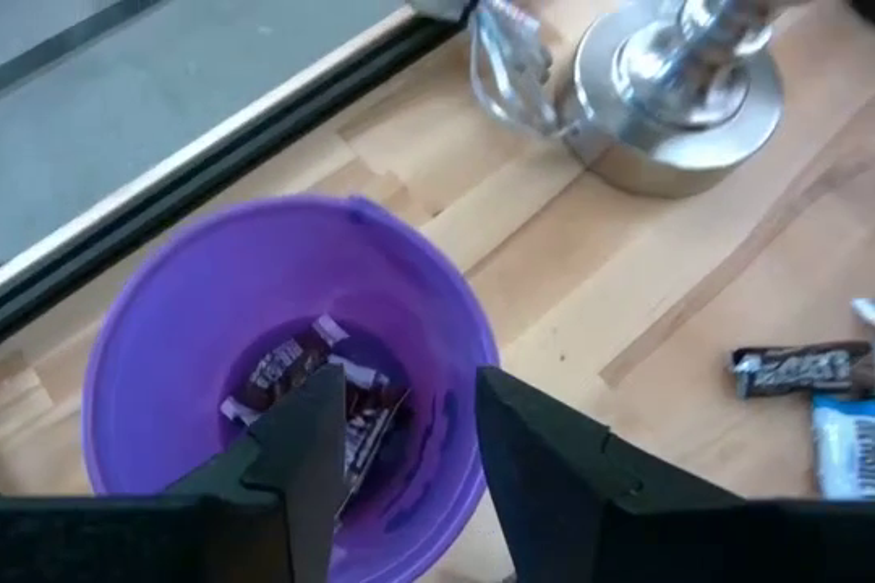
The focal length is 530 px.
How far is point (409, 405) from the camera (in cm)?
28.2
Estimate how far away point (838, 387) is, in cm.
28.3
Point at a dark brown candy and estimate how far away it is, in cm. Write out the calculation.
Location: (830, 366)
Endpoints: (803, 347), (803, 391)
Size in the image = 391 − 347 = 44 px
Real size ≈ 2.4 cm
Depth = focal length × real size / size in the image = 530 × 2.4 / 44 = 28.9 cm
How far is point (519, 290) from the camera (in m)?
0.313
